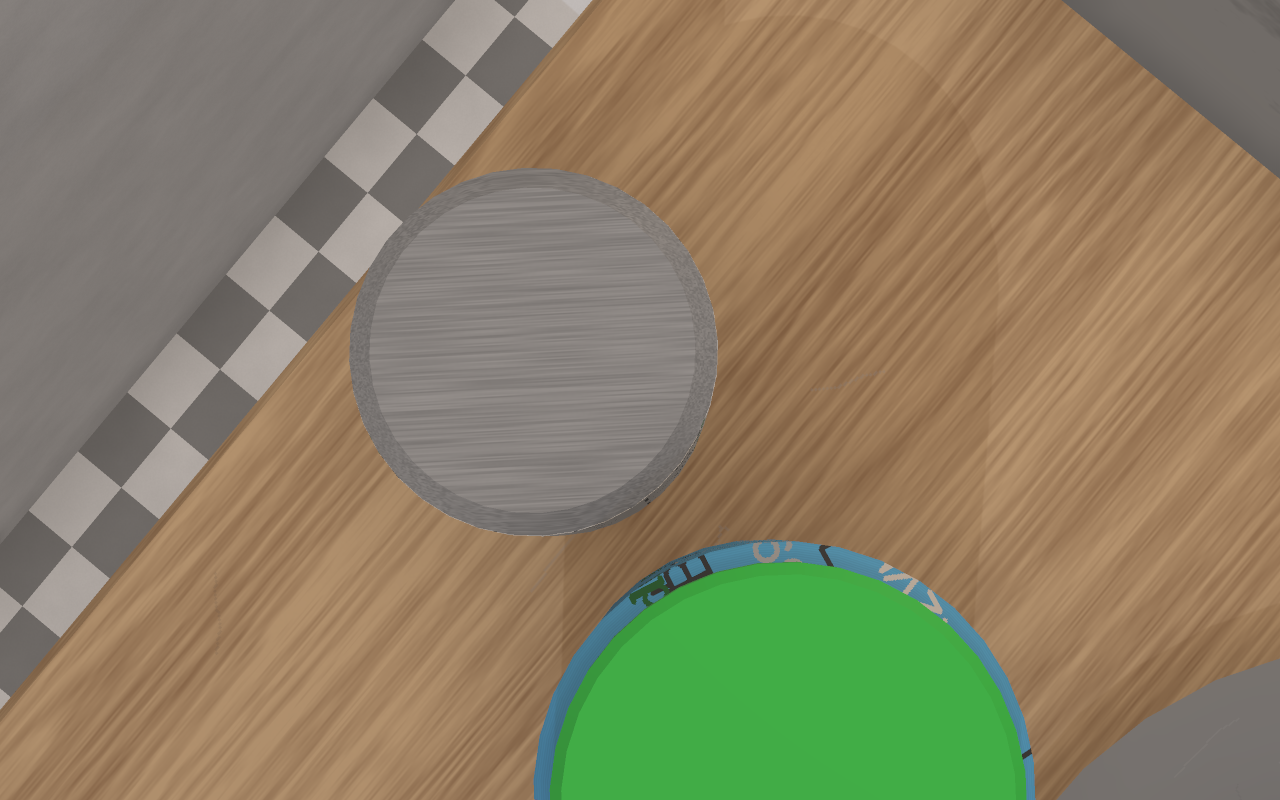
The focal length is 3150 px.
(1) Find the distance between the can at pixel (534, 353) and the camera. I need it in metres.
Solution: 0.560 meters
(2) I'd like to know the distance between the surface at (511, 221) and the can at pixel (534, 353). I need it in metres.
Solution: 0.024 meters
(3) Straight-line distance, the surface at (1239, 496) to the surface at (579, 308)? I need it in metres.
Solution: 0.188 meters
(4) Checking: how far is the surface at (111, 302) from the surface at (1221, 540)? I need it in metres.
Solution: 0.699 meters
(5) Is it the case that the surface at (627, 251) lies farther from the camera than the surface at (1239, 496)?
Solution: nope
